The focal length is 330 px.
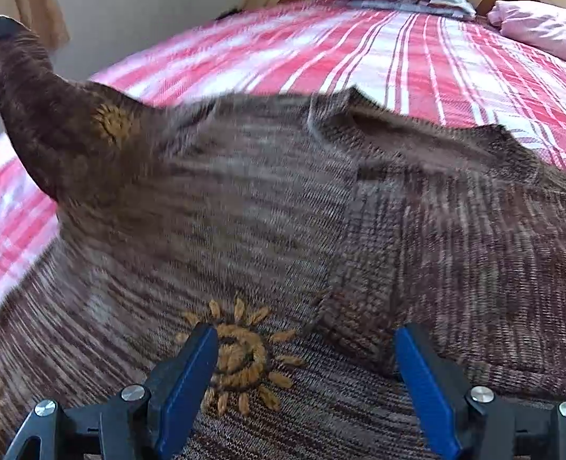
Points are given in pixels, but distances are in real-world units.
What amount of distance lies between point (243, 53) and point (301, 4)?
0.895 metres

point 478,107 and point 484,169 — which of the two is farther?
point 478,107

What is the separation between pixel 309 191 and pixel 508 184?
0.130m

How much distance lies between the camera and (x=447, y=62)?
415mm

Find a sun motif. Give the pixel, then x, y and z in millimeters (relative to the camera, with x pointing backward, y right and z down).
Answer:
(242, 355), at (-119, -16, 48)

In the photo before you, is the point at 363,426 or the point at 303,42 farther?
the point at 303,42

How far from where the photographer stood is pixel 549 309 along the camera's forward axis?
0.104 meters

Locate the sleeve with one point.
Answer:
[58,127]

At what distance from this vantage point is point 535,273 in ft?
0.384

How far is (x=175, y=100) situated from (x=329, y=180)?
24.6 centimetres

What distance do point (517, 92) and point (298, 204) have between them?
0.381 meters

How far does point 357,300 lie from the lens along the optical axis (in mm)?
127

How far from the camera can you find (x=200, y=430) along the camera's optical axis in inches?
3.88

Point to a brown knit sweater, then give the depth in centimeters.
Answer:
(248, 218), 17.5 centimeters

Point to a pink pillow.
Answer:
[561,33]

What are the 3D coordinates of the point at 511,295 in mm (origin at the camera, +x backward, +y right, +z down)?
(-114, 99, 28)

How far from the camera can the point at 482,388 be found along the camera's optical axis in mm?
64

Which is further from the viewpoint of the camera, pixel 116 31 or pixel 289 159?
pixel 116 31

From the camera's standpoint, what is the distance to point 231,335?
4.94 inches

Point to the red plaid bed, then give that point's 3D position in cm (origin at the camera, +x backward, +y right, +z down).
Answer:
[435, 54], at (-44.8, 25.0, -30.0)

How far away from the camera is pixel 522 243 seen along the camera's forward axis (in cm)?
13.1

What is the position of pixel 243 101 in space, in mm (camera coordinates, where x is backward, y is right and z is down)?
(-268, -36, -112)
